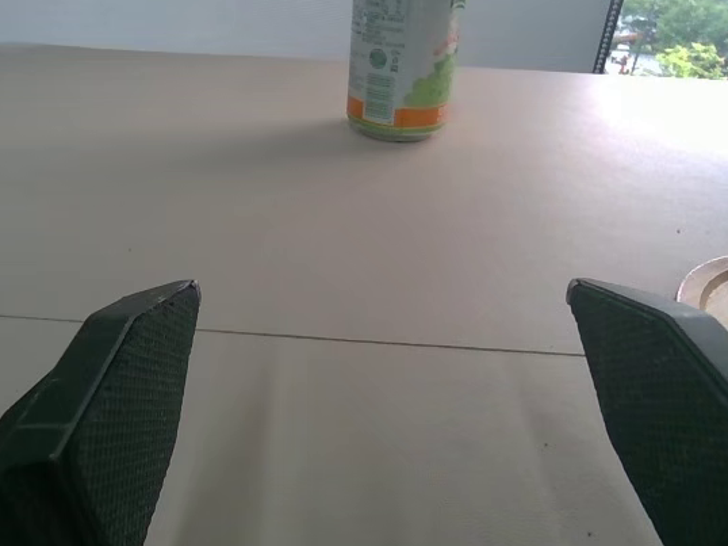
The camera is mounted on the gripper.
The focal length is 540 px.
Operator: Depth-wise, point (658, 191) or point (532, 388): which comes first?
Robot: Point (532, 388).
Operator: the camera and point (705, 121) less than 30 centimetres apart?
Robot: No.
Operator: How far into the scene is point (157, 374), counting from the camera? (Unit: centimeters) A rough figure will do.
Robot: 8 centimetres.
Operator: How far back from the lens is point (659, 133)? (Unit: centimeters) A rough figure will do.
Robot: 38 centimetres.
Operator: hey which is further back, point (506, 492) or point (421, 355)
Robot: Point (421, 355).
